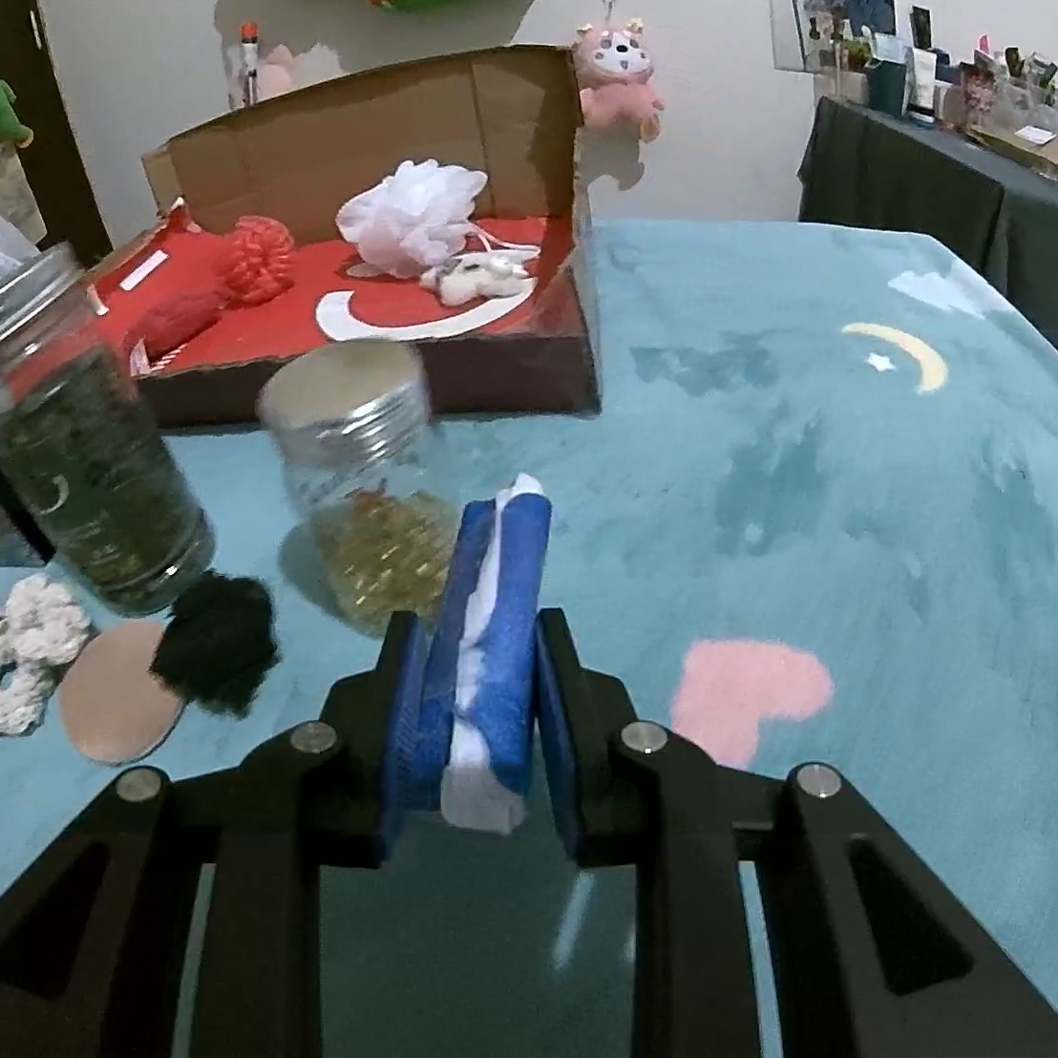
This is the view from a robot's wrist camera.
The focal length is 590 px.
Tell me the width of the grey lid at pixel column 353, row 400 in the real world. Measure in millimetres. Answer in a sentence. The true width of the grey lid at pixel column 353, row 400 is 40 mm.
Which is more close to camera, the black pompom or the cardboard box at pixel column 289, row 158? Answer in a sentence. Looking at the black pompom and the cardboard box at pixel column 289, row 158, what sits nearer the lens is the black pompom.
Camera-to-grey lid at pixel column 353, row 400 range in millimetres? Answer in a sentence. In camera coordinates, the grey lid at pixel column 353, row 400 has a depth of 126 mm.
